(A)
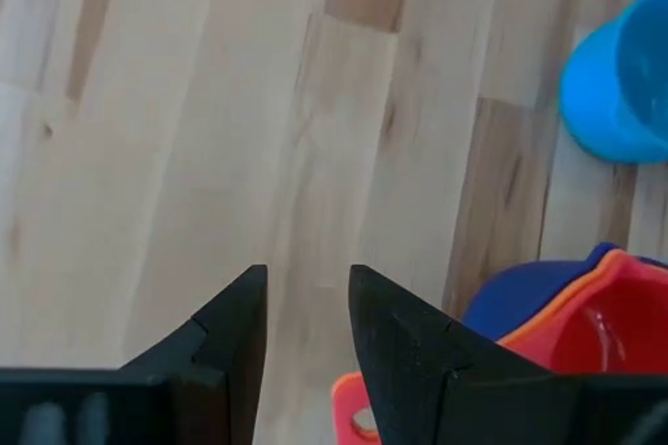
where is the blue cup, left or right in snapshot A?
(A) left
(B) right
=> (B) right
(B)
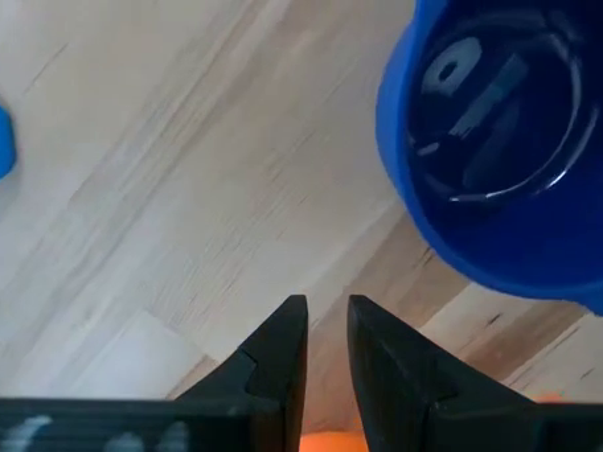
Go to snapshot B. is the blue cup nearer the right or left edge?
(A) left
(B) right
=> (B) right
